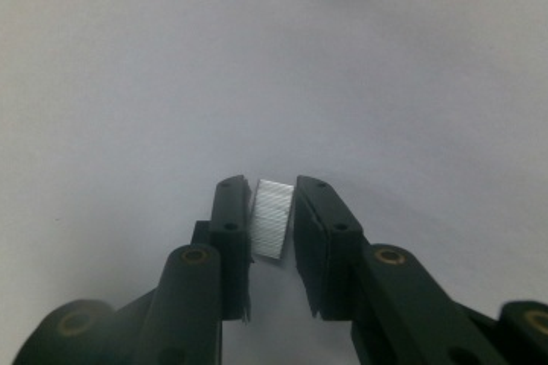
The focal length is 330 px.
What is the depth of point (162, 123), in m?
0.128
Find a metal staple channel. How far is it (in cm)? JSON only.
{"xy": [274, 193], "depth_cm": 9.4}
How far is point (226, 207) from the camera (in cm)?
8.2
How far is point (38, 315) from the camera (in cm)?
11.8
